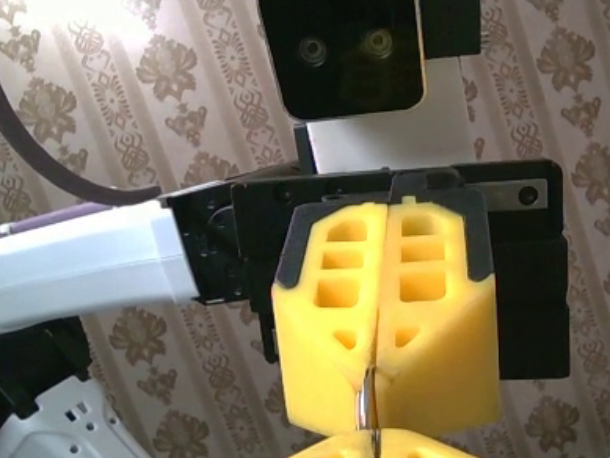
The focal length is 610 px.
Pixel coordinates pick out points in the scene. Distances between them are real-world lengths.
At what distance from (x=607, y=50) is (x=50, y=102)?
0.622m

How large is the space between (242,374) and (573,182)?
1.455 ft

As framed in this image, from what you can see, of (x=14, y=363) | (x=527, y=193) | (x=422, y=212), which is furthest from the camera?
(x=14, y=363)

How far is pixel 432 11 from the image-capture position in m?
0.166

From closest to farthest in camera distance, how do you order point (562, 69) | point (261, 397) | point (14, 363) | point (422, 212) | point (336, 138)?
1. point (422, 212)
2. point (336, 138)
3. point (14, 363)
4. point (562, 69)
5. point (261, 397)

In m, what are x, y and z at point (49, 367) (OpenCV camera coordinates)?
(-0.163, 0.089, 0.409)

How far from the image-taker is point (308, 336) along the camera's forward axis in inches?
4.88

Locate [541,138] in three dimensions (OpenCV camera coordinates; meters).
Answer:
(0.270, -0.103, 0.673)

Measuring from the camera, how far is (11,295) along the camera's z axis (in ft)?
1.212

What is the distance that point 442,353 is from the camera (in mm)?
117

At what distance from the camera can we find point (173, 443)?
74.2 cm

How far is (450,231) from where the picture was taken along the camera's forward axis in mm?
148

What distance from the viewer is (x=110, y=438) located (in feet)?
1.386

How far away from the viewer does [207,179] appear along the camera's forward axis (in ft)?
2.293

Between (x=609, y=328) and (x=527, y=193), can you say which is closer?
(x=527, y=193)

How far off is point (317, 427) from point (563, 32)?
0.657m

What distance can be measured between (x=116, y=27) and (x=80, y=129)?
0.118 meters

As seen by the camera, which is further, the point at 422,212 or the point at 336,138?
the point at 336,138

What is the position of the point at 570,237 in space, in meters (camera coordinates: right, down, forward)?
(0.308, 0.010, 0.685)

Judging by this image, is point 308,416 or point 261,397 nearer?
point 308,416

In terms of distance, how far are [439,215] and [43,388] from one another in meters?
0.339

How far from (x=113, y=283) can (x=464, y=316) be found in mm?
251

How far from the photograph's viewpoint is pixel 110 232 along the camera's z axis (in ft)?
1.070
